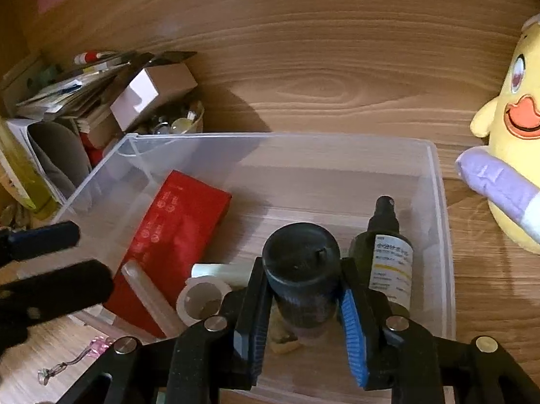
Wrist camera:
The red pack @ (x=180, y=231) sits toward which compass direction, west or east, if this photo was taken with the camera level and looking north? west
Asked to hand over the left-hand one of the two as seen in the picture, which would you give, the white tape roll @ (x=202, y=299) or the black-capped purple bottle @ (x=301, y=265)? the white tape roll
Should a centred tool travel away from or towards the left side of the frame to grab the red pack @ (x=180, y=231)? towards
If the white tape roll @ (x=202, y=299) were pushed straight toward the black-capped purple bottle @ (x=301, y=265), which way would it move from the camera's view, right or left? right
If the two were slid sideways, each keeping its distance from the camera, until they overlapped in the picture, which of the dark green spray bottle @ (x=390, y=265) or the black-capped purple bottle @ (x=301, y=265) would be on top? the black-capped purple bottle
